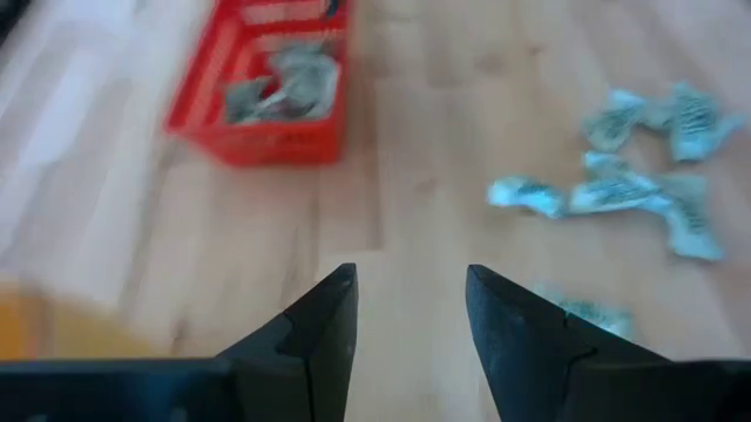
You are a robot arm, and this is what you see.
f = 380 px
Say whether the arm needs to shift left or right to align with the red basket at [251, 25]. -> left
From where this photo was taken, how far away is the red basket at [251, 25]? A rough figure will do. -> roughly 0.32 metres
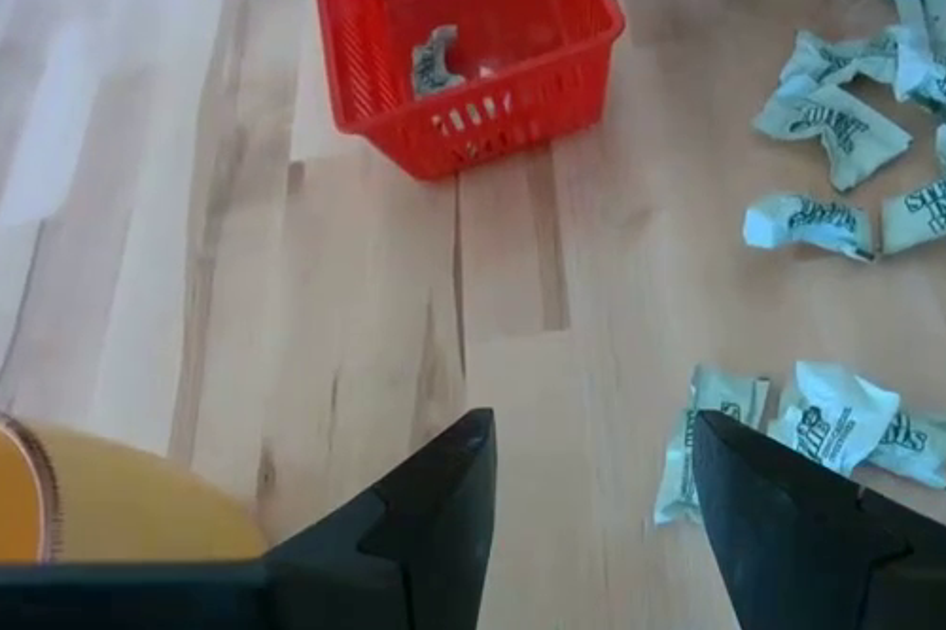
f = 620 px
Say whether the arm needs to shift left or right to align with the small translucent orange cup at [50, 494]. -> left
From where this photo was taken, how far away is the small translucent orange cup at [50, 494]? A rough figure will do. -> roughly 0.14 metres
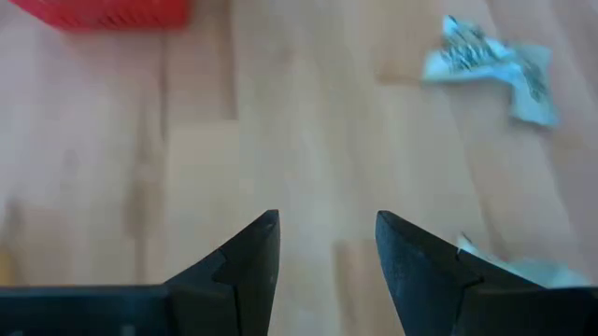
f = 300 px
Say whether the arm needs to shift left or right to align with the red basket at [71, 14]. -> left
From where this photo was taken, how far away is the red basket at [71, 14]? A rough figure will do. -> roughly 0.18 metres
